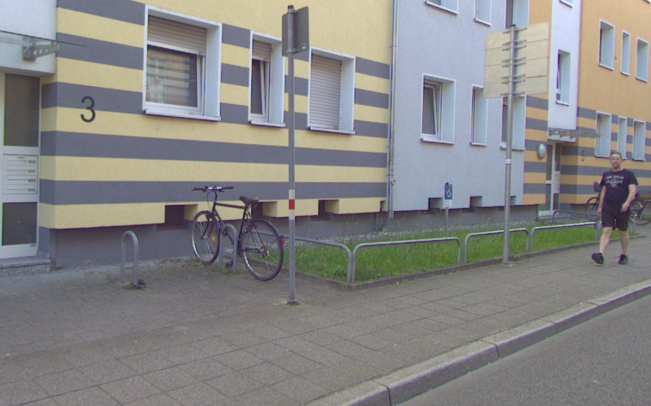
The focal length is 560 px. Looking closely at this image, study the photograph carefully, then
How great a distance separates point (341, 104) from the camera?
1050cm

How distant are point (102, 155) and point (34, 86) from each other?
1171mm

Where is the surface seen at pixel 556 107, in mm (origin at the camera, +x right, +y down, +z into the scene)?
(6293, -2583, 16693)

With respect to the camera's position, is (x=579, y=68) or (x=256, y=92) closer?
(x=256, y=92)

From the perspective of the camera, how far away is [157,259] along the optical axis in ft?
23.7

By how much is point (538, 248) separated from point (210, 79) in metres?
6.16

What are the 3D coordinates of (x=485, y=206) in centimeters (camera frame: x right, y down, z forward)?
(379, 5, 1443)

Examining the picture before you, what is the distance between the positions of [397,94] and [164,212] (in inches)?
222

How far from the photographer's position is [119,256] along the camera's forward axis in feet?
22.9

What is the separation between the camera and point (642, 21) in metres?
21.1

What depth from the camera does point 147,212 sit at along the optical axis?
710 centimetres

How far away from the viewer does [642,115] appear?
70.9 feet

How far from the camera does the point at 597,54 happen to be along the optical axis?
724 inches

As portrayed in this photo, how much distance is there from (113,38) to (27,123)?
4.76 feet

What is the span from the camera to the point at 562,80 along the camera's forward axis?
57.6 ft

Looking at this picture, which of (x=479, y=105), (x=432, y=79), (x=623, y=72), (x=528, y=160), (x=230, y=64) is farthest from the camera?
(x=623, y=72)

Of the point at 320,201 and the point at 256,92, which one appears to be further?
the point at 320,201

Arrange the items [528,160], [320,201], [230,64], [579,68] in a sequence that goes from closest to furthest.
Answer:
[230,64] < [320,201] < [528,160] < [579,68]

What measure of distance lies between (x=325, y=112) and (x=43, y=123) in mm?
5175

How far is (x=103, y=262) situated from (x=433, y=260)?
14.8ft

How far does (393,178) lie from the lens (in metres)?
11.2

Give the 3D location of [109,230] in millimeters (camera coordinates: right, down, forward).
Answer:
(-2744, 353, 6852)

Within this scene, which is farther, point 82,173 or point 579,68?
point 579,68
